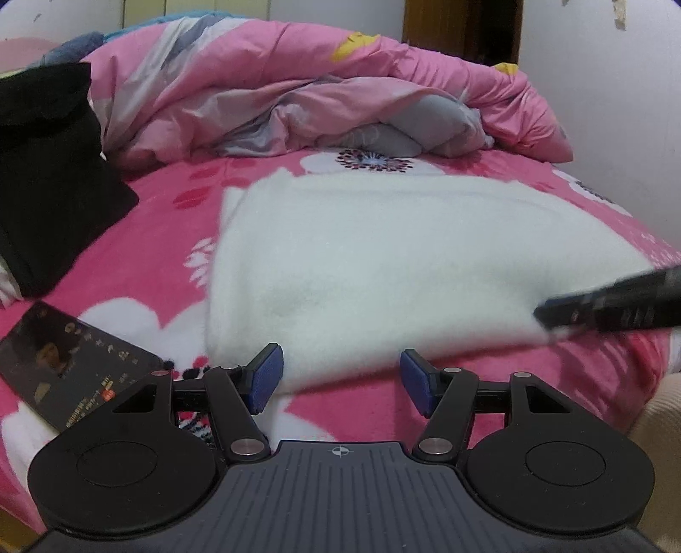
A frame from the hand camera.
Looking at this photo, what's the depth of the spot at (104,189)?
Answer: 30.9 centimeters from the camera.
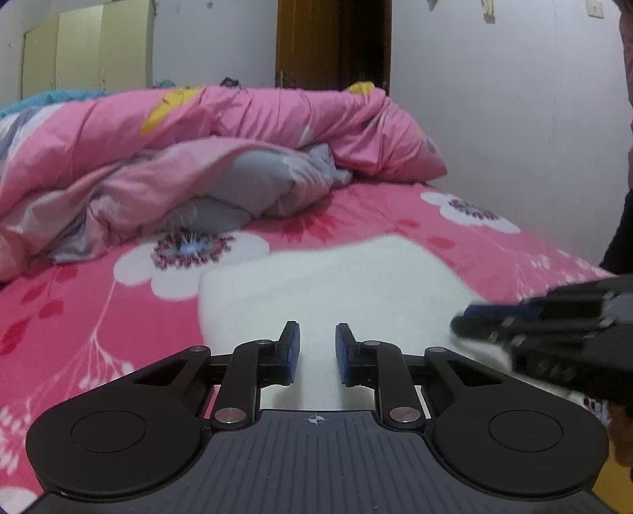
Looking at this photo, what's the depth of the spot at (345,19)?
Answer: 199.6 centimeters from the camera.
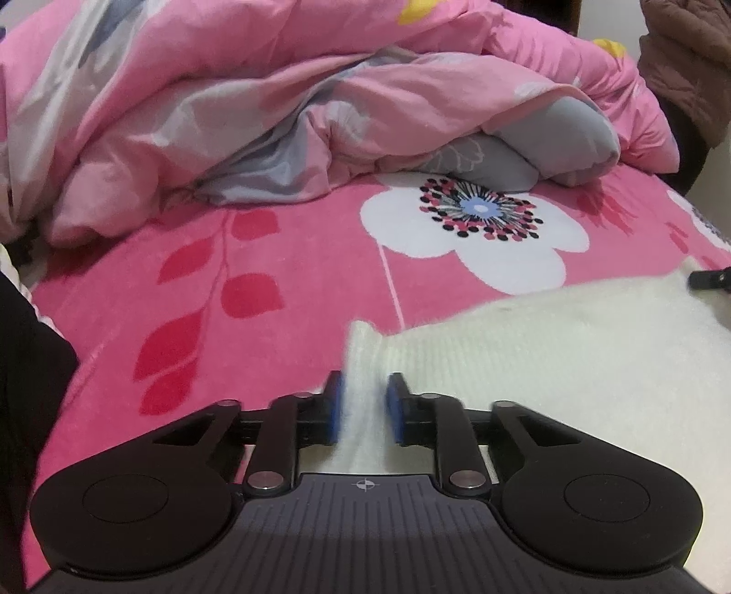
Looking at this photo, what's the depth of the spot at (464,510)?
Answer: 5.3 centimeters from the camera.
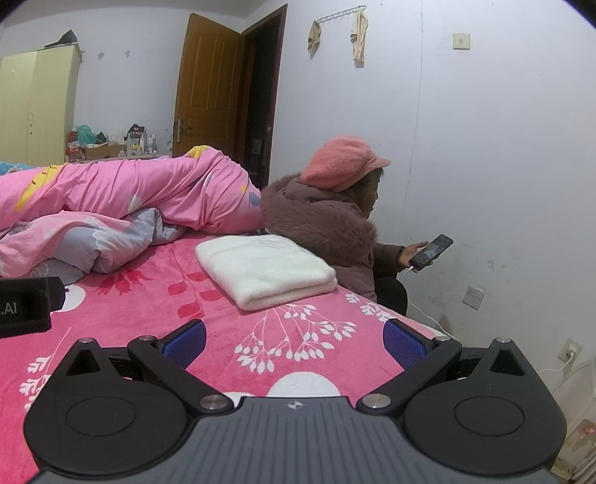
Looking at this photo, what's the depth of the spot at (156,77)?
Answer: 191.3 centimeters from the camera.
